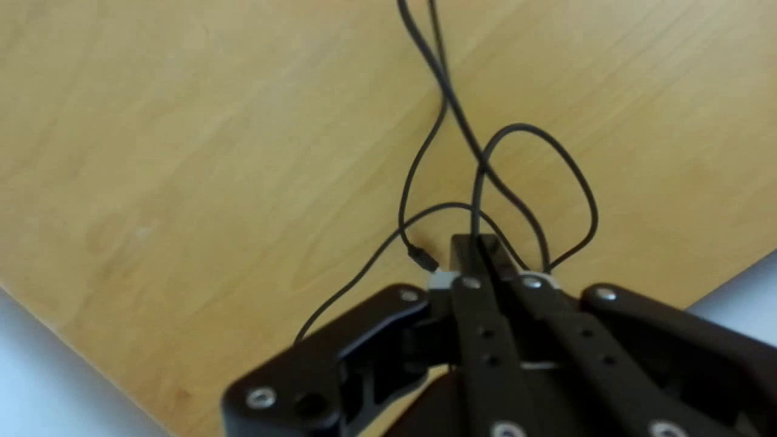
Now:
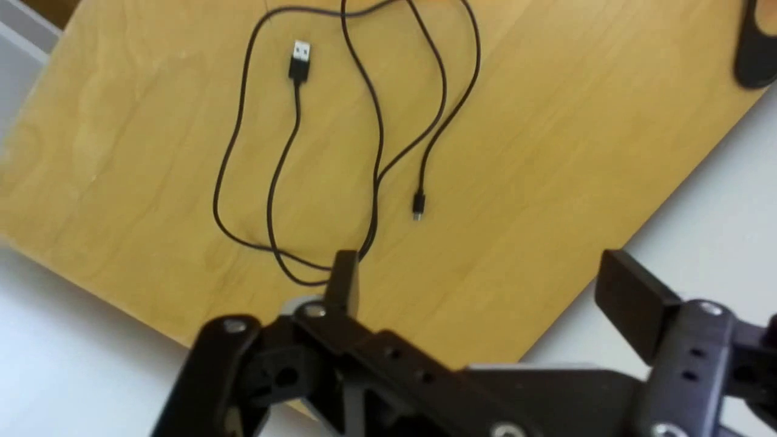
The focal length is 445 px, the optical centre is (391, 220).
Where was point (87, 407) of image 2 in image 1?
out of view
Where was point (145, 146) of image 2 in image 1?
[29, 82]
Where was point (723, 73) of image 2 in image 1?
out of view
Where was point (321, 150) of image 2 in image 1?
[241, 127]
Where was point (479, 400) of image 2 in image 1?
on the gripper
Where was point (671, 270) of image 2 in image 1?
hidden
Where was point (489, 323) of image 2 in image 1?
hidden
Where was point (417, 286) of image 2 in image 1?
hidden
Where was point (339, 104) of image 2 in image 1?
[271, 69]
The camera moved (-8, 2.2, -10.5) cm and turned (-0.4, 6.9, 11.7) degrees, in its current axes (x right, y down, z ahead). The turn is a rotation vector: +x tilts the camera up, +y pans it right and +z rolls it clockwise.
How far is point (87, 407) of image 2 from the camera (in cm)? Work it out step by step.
In image 1: out of view, so can't triangulate
Depth ~ 41.9 cm
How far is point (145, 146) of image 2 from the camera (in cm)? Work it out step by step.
In image 1: (29, 82)
Lens distortion: small
Without the rotation = (29, 82) rotated by (0.4, -6.9, -11.7) degrees = (-95, 153)
Disparity in x = -95 - 145 = -240 px
Pixels from centre = -95 - 391 = -486 px
Depth = (focal length * move right - pixels from centre * move ahead) / disparity = (445 * (-8) - (-486) * (-10.5)) / (-240) = (-3560 - 5103) / (-240) = -8663 / (-240) = 36.1 cm
